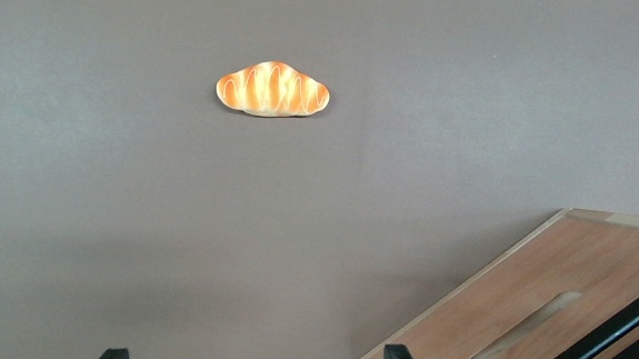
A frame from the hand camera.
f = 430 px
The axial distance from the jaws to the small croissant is 0.359m.
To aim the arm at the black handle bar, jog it 0.220m to the right and 0.082m down.
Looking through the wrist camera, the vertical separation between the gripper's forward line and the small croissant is 0.117m up.
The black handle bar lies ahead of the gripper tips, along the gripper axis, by 0.120m.
